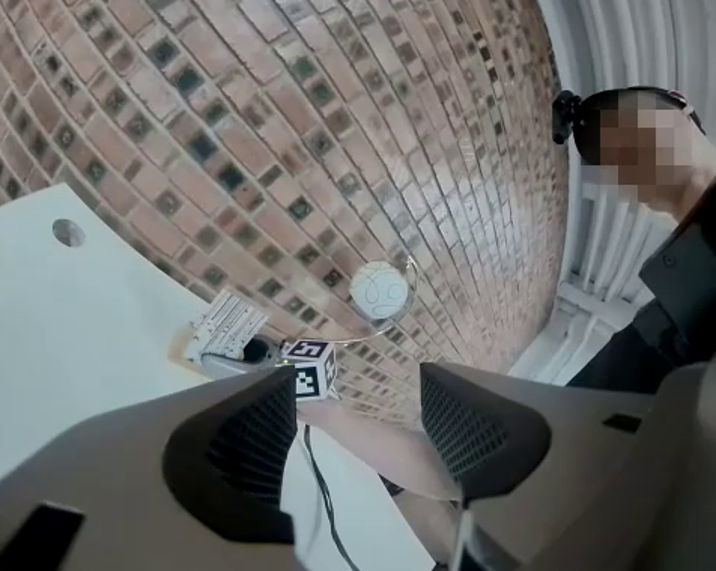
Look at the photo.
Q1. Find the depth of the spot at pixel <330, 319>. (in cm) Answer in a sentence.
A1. The image puts the spot at pixel <330, 319> at a depth of 65.1 centimeters.

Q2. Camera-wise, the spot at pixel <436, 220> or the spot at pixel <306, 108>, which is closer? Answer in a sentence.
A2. Depth-wise, of the spot at pixel <436, 220> and the spot at pixel <306, 108>, the nearer is the spot at pixel <306, 108>.

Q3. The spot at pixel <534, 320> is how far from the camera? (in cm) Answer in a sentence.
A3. The scene depth at the spot at pixel <534, 320> is 192.4 centimeters.

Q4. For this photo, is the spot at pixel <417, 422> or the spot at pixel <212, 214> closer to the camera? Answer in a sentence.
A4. When the spot at pixel <417, 422> and the spot at pixel <212, 214> are compared by distance to the camera, the closer is the spot at pixel <212, 214>.

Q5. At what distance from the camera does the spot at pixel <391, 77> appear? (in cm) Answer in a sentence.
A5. The z-distance from the camera to the spot at pixel <391, 77> is 36.7 centimeters.

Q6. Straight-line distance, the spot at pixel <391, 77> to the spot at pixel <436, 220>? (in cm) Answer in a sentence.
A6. A straight line from the spot at pixel <391, 77> to the spot at pixel <436, 220> would be 41.1 centimeters long.

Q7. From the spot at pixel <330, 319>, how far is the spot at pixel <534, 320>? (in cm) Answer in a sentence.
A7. The spot at pixel <330, 319> and the spot at pixel <534, 320> sit about 223.5 centimeters from each other.

